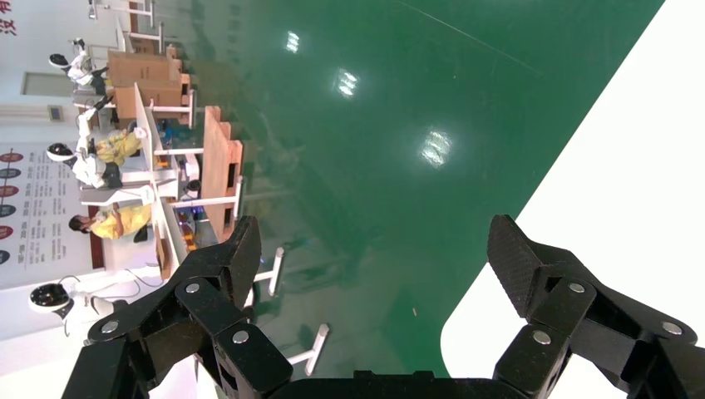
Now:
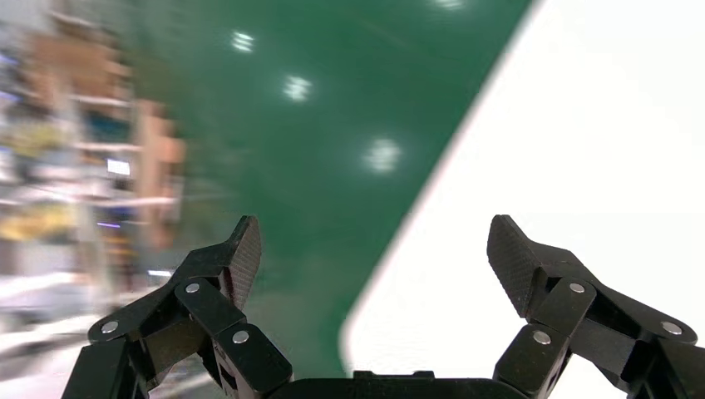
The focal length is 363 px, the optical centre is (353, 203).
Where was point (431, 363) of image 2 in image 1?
hidden
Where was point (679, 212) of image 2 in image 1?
out of view
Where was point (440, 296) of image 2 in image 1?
hidden
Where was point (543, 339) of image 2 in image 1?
on the gripper
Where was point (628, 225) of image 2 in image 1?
out of view
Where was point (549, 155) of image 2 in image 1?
[687, 159]
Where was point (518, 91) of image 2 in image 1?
[644, 94]
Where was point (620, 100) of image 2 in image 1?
out of view
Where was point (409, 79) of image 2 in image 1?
[511, 89]
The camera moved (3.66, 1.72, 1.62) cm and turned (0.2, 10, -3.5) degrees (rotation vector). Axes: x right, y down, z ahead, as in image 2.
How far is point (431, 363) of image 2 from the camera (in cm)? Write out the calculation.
In image 1: hidden, so can't triangulate
Depth by eye: about 32.2 cm
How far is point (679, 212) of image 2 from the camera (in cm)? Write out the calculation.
In image 1: out of view, so can't triangulate
Depth by eye: about 19.6 cm
